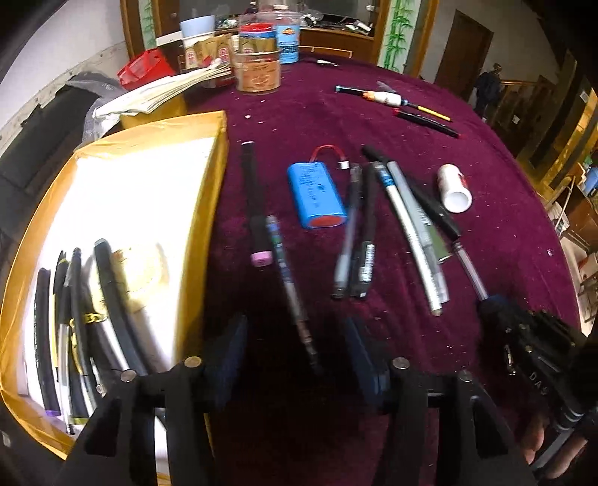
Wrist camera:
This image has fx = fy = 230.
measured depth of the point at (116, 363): 10.2 cm
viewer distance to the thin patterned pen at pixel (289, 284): 15.6 cm
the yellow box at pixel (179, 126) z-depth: 20.6 cm
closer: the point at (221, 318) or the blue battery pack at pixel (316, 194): the point at (221, 318)
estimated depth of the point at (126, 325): 10.2 cm
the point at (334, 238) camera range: 18.0 cm
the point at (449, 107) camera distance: 41.7 cm
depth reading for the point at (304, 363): 13.3 cm
